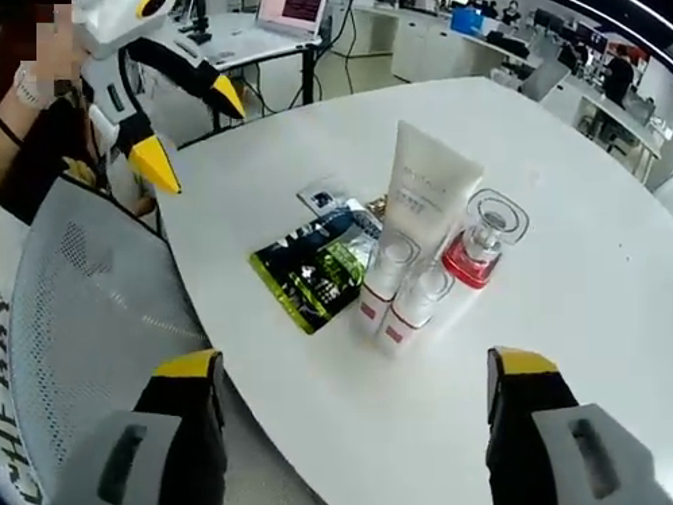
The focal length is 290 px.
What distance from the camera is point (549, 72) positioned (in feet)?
4.073

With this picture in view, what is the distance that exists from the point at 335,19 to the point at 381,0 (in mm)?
771

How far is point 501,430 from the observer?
0.066 m

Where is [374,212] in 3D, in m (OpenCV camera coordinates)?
(0.049, -0.052, 0.369)

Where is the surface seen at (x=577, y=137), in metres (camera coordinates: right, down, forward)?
(0.810, -0.372, 0.643)

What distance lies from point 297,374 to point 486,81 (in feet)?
3.741

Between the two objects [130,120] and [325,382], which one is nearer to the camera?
[130,120]

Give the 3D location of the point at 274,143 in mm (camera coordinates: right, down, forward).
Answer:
(-110, -187, 463)

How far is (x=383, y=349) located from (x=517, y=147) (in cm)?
55.5

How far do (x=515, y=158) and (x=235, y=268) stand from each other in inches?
22.09

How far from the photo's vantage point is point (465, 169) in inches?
5.53

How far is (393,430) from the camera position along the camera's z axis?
0.212 m

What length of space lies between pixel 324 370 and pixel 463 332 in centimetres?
14.6

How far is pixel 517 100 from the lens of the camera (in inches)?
29.48

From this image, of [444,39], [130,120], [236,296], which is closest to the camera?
[130,120]

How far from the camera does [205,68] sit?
199 mm

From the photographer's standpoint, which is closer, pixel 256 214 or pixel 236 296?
pixel 236 296

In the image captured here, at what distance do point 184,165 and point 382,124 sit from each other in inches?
15.06

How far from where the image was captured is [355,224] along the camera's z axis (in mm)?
352

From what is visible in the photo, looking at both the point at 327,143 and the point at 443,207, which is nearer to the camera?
the point at 443,207

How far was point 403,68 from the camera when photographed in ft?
7.968

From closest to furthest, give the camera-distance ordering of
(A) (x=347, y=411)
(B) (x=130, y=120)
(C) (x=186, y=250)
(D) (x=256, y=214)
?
(B) (x=130, y=120) → (A) (x=347, y=411) → (C) (x=186, y=250) → (D) (x=256, y=214)

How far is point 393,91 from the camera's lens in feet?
2.121
